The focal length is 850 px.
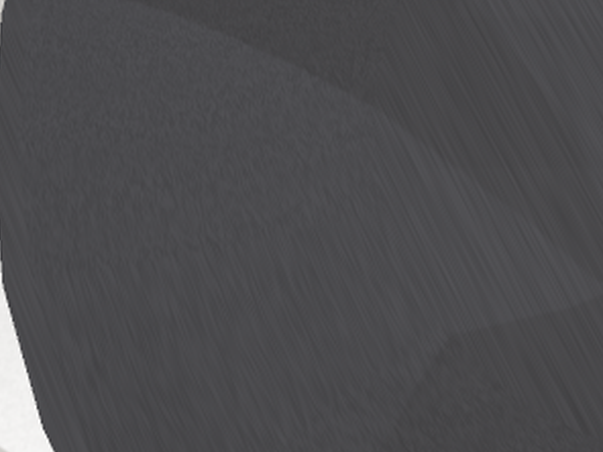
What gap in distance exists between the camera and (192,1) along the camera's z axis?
0.115 meters

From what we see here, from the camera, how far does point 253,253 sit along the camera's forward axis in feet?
0.380

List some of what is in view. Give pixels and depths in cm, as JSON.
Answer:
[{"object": "bowl", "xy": [540, 102], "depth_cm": 12.2}]

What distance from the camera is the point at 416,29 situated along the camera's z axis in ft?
0.414

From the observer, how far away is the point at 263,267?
116mm

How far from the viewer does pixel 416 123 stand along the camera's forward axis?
125mm
